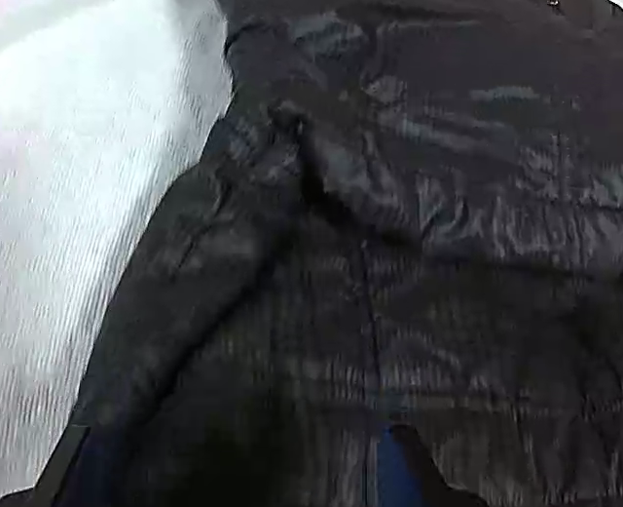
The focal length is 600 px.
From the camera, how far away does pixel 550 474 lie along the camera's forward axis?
0.171 metres

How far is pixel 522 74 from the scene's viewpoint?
0.231 m

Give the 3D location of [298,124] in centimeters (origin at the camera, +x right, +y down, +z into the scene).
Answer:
(-0.4, -4.1, 18.8)

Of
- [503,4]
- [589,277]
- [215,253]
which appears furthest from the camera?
[503,4]

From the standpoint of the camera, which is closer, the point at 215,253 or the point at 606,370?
the point at 215,253

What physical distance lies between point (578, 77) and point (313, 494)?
21.6 cm

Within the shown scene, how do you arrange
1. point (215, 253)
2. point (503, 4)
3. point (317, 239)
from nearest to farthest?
point (215, 253), point (317, 239), point (503, 4)

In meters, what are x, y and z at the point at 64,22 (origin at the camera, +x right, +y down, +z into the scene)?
(-0.110, -0.108, 0.243)

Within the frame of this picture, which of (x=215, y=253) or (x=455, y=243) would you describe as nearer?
(x=215, y=253)

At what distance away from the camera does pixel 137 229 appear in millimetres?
194

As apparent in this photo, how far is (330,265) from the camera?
0.619 ft

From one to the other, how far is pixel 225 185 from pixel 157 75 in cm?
9.1

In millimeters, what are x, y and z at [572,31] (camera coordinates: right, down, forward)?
(140, -116, 278)

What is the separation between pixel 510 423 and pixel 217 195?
0.382 ft

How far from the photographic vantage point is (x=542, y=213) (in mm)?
209

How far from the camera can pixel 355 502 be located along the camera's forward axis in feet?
0.492

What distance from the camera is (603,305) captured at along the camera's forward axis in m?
0.216

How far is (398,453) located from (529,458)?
3.38 inches

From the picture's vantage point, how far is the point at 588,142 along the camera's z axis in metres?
0.223

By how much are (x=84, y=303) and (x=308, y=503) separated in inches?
3.55

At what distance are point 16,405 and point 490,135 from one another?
0.184m

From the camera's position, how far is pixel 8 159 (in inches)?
7.62
